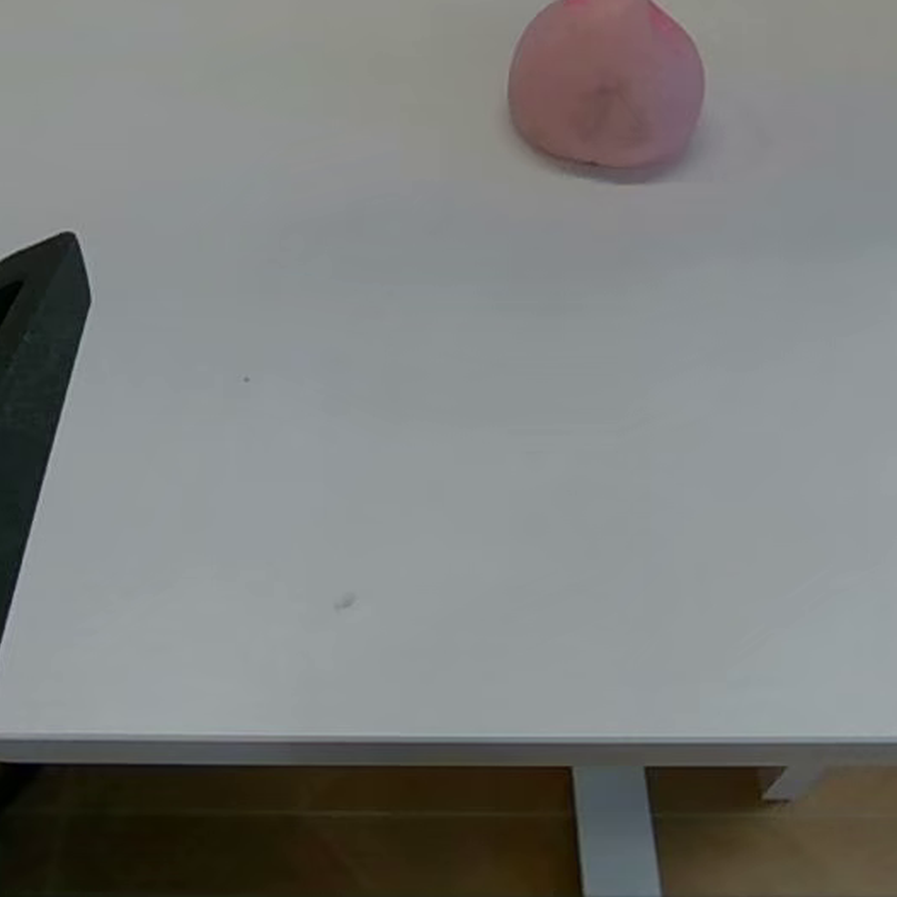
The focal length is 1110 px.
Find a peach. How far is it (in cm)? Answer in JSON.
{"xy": [608, 75], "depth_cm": 36.5}
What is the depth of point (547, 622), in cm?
27.3
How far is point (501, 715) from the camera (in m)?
0.257
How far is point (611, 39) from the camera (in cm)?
36.3
